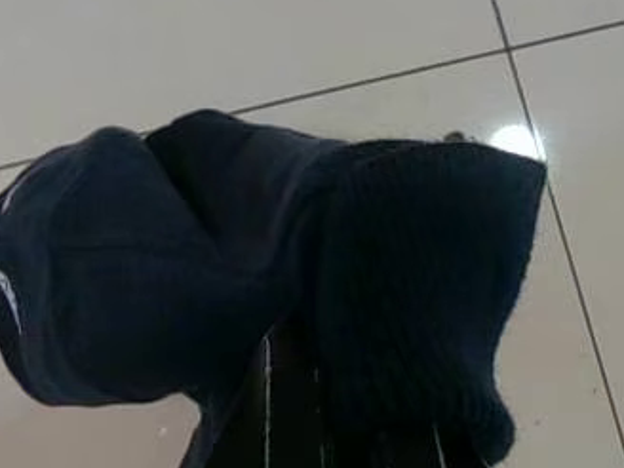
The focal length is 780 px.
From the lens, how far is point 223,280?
0.118 meters

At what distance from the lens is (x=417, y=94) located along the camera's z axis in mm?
735

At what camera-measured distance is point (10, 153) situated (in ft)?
2.225

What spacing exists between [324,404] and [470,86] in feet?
2.296

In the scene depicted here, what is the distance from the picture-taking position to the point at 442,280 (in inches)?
3.40

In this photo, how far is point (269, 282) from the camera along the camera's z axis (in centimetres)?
10.4

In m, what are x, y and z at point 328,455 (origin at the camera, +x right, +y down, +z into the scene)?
(0.001, 0.021, 0.073)

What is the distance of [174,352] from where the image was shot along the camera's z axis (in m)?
0.128

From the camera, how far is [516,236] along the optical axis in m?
0.088

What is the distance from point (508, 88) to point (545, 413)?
31.1 centimetres

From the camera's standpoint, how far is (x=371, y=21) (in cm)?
73.3

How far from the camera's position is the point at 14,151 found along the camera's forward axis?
0.679 metres

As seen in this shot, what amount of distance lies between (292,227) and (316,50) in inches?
25.73

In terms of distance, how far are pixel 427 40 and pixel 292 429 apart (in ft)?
2.315

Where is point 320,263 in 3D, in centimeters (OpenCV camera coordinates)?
(0.1, 0.3, 8.8)

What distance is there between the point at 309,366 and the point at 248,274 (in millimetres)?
34

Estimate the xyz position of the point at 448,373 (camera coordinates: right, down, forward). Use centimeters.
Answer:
(1.4, 1.5, 8.1)

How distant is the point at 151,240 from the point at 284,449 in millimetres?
71
